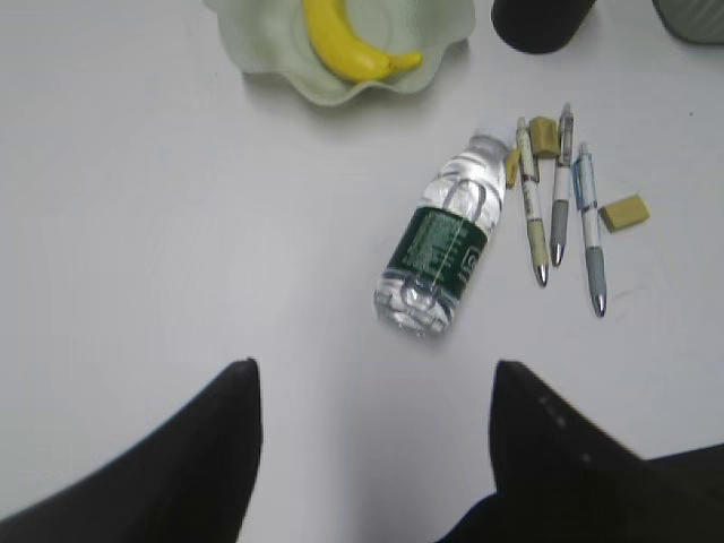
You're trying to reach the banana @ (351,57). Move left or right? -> left
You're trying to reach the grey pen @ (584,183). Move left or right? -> right
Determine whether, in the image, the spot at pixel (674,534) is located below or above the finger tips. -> below
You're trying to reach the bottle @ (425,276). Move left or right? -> right
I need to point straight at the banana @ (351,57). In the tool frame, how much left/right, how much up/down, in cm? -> left: 1.4 centimetres, up: 6.1 centimetres
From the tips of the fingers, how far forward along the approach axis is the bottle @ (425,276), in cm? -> 24.6 centimetres
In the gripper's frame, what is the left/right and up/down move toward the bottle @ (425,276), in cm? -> right: 3.9 centimetres, down: 7.5 centimetres
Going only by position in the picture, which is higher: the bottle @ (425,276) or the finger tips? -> the bottle @ (425,276)
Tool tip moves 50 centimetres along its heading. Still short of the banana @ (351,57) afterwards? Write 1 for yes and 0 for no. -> 0
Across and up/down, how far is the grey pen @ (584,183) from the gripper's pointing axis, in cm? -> right: 17.4 centimetres, down: 3.6 centimetres
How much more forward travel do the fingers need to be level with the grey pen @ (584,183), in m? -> 0.343 metres
